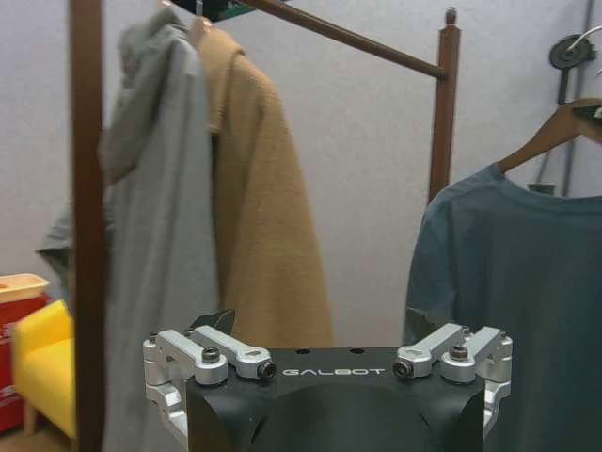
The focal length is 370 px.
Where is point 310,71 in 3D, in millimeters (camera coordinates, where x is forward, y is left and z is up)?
(1373, -29, 594)

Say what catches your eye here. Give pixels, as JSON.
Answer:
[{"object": "grey jacket", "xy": [155, 188]}]

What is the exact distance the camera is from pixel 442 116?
0.696 metres

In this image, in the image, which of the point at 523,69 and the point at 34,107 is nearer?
the point at 523,69

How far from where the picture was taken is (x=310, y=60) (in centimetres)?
138.0

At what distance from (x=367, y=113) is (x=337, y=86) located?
0.164 meters

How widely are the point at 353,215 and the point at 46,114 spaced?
48.93 inches

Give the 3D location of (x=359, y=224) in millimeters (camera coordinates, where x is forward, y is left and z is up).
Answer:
(1284, -196, 22)

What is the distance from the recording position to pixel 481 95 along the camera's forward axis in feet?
3.626

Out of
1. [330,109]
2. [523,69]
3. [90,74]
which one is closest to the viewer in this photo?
[90,74]

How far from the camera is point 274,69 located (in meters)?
1.509

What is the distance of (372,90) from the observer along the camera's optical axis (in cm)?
124.0

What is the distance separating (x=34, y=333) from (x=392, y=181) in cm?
129.4

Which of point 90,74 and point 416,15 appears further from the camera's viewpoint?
point 416,15

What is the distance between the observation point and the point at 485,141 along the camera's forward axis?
110.6 cm

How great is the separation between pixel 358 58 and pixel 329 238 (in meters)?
0.630

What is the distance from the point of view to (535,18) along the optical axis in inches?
40.46

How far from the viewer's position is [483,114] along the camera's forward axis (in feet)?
3.623
